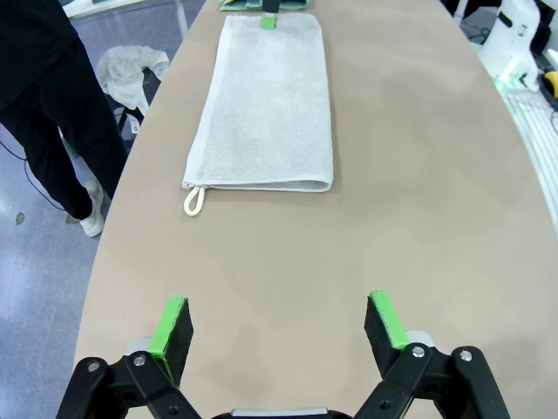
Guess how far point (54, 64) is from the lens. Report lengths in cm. 58.9 centimetres.
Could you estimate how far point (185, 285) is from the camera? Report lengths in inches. 12.3 inches.
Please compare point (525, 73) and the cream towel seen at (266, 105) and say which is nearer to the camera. The cream towel seen at (266, 105).
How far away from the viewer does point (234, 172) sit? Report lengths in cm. 37.4 centimetres.
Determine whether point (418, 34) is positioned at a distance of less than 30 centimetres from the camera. No.
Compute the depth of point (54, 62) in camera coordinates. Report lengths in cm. 58.1 centimetres.
